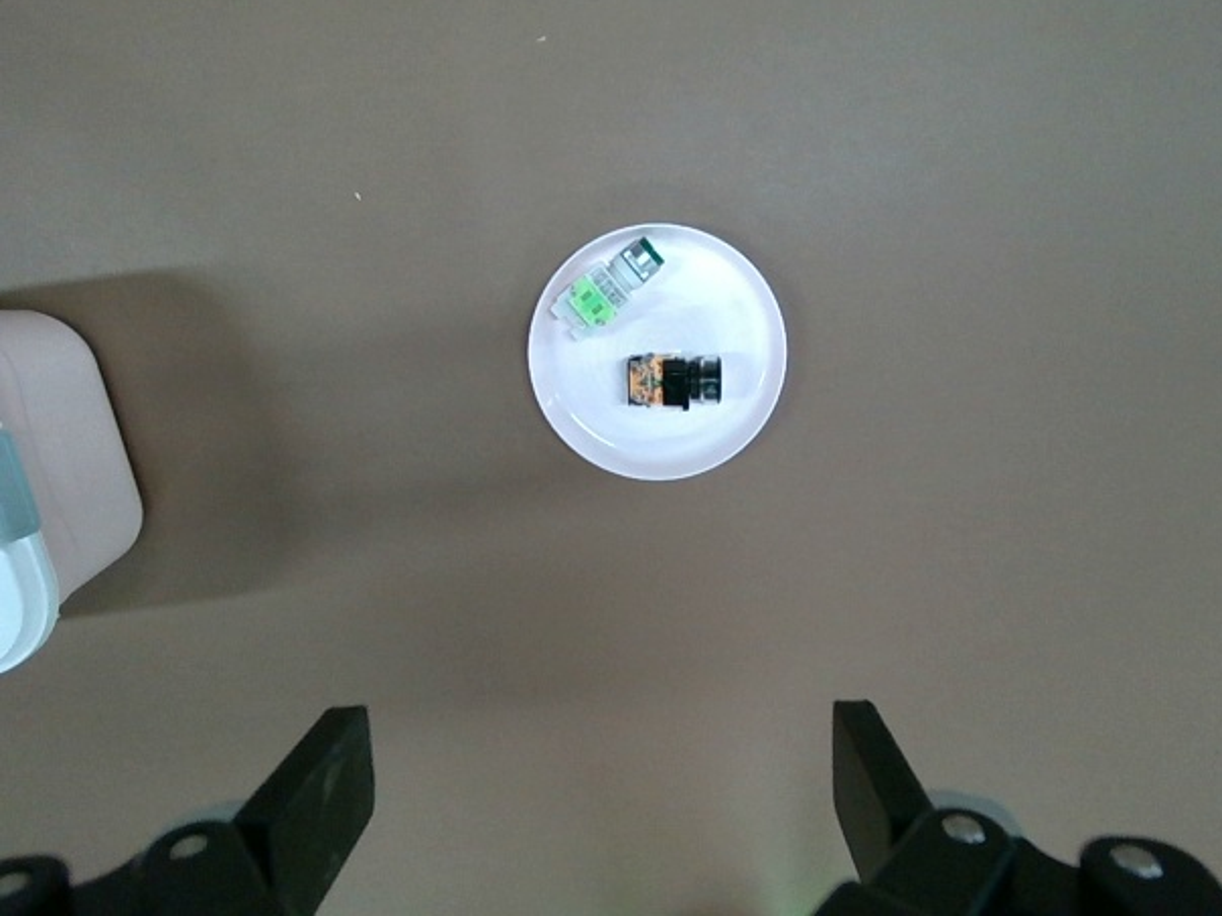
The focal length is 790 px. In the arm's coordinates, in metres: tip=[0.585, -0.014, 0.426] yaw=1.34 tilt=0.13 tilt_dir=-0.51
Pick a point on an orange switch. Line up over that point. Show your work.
Orange switch: pixel (673, 377)
Spot straight below the gripper: (652, 384)
Error right in the picture ≈ 0.015 m
Error up in the picture ≈ 0.005 m
Picture right, in the arm's axes = (cos(yaw), sin(yaw)) = (cos(1.34), sin(1.34)) = (0.229, 0.973)
Picture up, in the arm's axes = (-sin(yaw), cos(yaw)) = (-0.973, 0.229)
Move = error right * picture right + error up * picture up = 0.015 * (0.229, 0.973) + 0.005 * (-0.973, 0.229) = (-0.001, 0.016) m
Goal = tip + move = (0.585, -0.014) + (-0.001, 0.016) = (0.584, 0.002) m
Distance to move = sqrt((-0.001)^2 + 0.016^2) = 0.016 m
Lined up to begin with (within 0.02 m)? 0.016 < 0.02, so yes
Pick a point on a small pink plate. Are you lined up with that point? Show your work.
Small pink plate: pixel (710, 440)
Spot straight below the gripper: (652, 384)
Error right in the picture ≈ 0.043 m
Error up in the picture ≈ -0.046 m
Picture right, in the arm's axes = (cos(yaw), sin(yaw)) = (cos(1.34), sin(1.34)) = (0.229, 0.973)
Picture up, in the arm's axes = (-sin(yaw), cos(yaw)) = (-0.973, 0.229)
Move = error right * picture right + error up * picture up = 0.043 * (0.229, 0.973) + (-0.046) * (-0.973, 0.229) = (0.055, 0.031) m
Goal = tip + move = (0.585, -0.014) + (0.055, 0.031) = (0.640, 0.017) m
Distance to move = sqrt(0.055^2 + 0.031^2) = 0.063 m
Lined up (within 0.02 m)? 0.063 >= 0.02, so no
